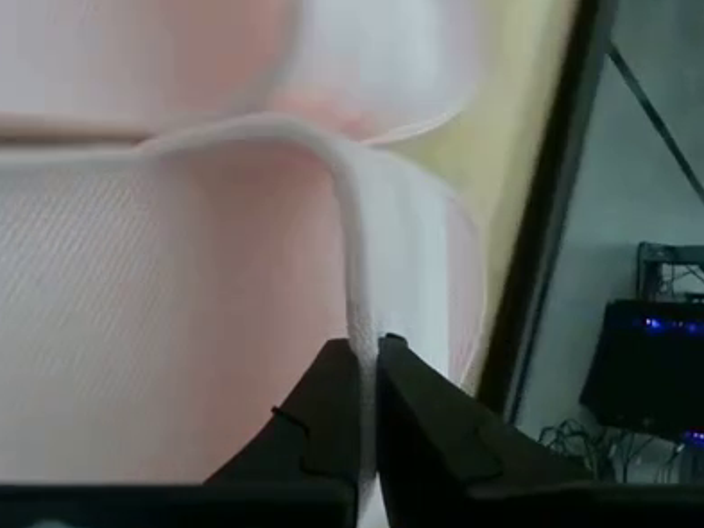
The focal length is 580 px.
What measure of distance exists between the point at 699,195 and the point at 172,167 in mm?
3429

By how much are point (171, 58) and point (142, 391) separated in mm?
107

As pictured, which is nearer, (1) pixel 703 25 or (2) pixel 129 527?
(2) pixel 129 527

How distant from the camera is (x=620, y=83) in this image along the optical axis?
244.5cm

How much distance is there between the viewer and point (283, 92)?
0.200 meters

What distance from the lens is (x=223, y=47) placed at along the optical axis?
19.4 centimetres

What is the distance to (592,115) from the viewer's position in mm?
383

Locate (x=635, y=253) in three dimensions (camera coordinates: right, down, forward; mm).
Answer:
(1189, -45, 2543)

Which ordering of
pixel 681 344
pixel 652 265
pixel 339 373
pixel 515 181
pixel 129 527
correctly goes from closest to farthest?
pixel 129 527, pixel 339 373, pixel 515 181, pixel 681 344, pixel 652 265

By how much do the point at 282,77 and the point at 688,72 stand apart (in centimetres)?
328.9

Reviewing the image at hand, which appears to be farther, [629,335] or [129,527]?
[629,335]

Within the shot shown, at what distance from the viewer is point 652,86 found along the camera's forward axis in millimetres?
2655

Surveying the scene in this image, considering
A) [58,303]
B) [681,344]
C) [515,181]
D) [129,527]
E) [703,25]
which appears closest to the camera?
[129,527]

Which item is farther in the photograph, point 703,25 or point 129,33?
point 703,25

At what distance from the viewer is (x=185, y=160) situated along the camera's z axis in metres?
0.174

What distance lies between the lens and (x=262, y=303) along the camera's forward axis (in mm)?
191

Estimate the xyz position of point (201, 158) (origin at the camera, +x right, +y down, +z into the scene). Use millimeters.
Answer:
(-46, -32, 174)

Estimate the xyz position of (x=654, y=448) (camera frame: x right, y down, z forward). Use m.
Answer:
(1.176, 0.722, 2.346)

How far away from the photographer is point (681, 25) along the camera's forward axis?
2.854 metres

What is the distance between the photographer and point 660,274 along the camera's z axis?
254.8 cm

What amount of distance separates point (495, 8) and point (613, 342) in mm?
2183

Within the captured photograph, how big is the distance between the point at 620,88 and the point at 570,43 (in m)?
2.329

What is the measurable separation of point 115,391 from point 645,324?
238.2 centimetres
